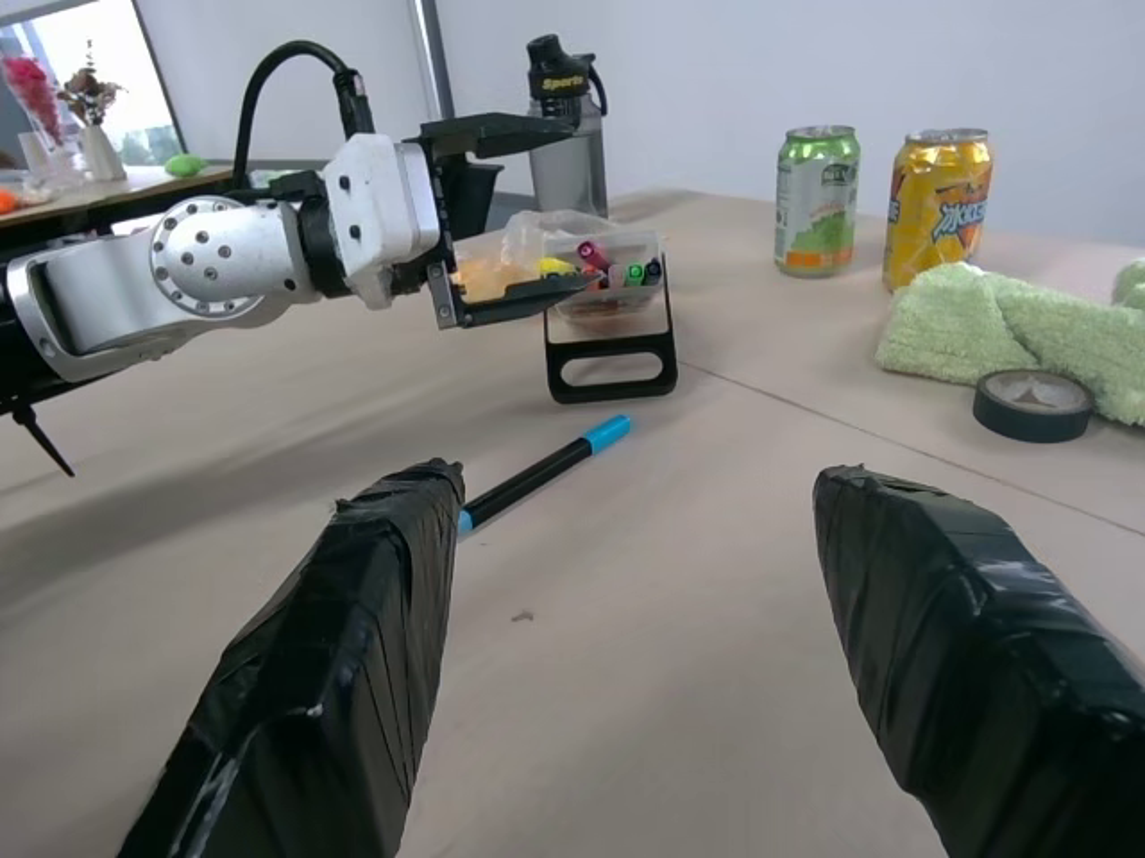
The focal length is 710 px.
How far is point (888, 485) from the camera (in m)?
0.09
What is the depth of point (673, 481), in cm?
34.0
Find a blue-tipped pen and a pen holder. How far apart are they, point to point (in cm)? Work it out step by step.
Blue-tipped pen: at (598, 438), depth ≈ 36.8 cm
Pen holder: at (610, 320), depth ≈ 42.0 cm
Difference in the image plane ≈ 7.0 cm
Depth difference = 42.0 − 36.8 = 5.2 cm
Distance = √(difference in the image plane² + depth difference²) = √(7.0² + 5.2²) = 8.7 cm
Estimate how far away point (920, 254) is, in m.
0.48
